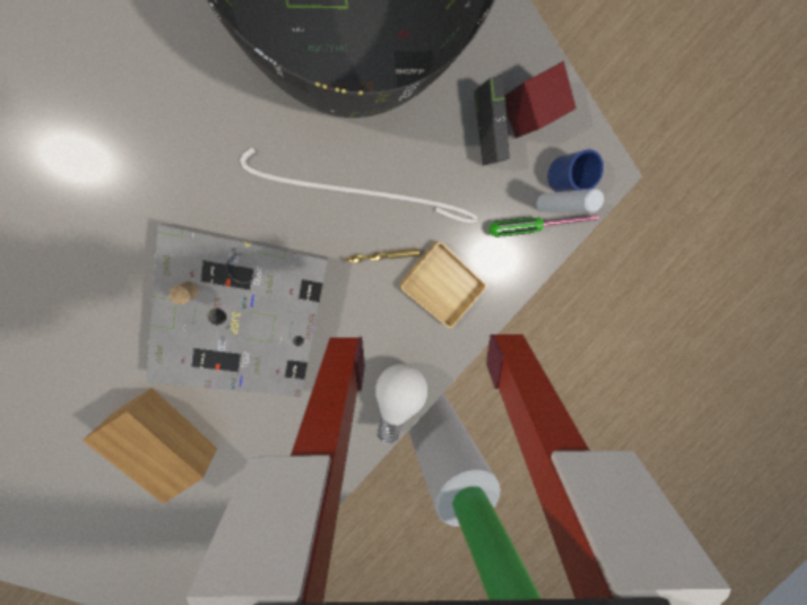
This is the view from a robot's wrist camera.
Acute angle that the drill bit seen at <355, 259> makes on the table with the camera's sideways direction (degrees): 5
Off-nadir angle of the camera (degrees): 20
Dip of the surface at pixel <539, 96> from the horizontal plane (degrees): 1
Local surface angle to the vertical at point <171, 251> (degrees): 90
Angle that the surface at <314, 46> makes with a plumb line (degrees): 90
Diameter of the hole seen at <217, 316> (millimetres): 16
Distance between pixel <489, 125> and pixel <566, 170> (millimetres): 90
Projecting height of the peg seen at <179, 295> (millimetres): 18
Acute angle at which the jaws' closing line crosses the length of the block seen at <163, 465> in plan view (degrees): 60
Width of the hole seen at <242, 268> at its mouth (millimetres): 26
